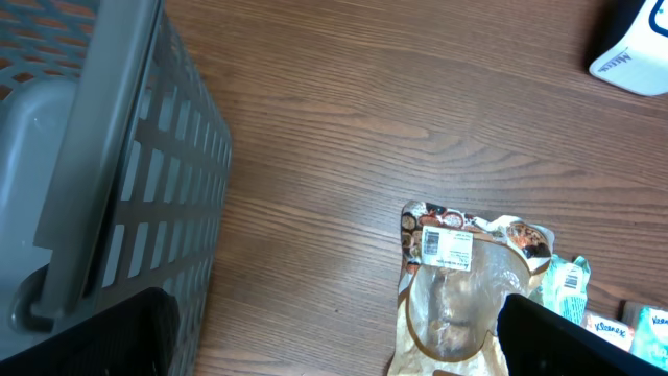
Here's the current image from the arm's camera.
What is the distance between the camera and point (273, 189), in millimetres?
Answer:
Around 379 mm.
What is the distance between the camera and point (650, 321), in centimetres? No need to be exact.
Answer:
It's about 35 cm away.
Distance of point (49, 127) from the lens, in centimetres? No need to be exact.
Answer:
Depth: 34 cm.
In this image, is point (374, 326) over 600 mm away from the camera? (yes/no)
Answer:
No.
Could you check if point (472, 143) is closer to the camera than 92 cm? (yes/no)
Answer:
Yes.
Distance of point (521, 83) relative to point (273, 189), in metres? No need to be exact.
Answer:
Around 0.31 m, point to point.
